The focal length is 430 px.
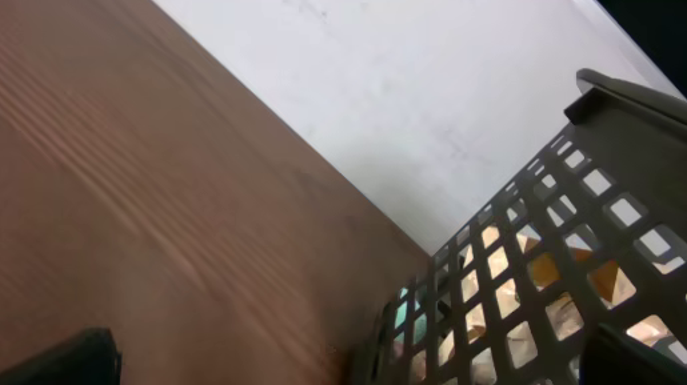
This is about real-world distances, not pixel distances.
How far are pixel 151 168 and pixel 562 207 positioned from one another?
305 mm

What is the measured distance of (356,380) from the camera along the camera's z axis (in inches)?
13.16

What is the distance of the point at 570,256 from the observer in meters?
0.204

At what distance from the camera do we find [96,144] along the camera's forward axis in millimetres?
330

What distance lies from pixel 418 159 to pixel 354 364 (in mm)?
335

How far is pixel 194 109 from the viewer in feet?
1.538

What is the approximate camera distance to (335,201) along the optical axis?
0.567 meters

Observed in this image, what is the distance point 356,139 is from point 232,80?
0.625ft

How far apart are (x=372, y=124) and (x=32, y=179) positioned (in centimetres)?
42.6

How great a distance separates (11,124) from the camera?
285 mm

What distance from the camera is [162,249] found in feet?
1.005

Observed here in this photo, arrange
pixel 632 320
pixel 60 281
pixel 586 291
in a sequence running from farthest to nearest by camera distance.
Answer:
pixel 60 281 > pixel 586 291 > pixel 632 320

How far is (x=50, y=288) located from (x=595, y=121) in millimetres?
331

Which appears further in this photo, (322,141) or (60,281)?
(322,141)

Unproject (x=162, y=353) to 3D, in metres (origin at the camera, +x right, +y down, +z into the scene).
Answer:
(-0.109, 0.097, 0.253)

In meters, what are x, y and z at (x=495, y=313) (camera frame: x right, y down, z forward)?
(0.078, 0.062, 0.224)

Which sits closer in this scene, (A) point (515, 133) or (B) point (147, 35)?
(B) point (147, 35)

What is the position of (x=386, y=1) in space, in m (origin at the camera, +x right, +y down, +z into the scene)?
(0.053, -0.238, 0.547)

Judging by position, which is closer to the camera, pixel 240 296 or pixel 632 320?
pixel 632 320

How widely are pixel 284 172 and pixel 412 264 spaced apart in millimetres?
224

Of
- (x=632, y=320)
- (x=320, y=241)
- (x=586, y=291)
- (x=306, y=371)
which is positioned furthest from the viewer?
(x=320, y=241)

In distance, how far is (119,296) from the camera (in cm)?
25.8

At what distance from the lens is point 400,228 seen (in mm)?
662
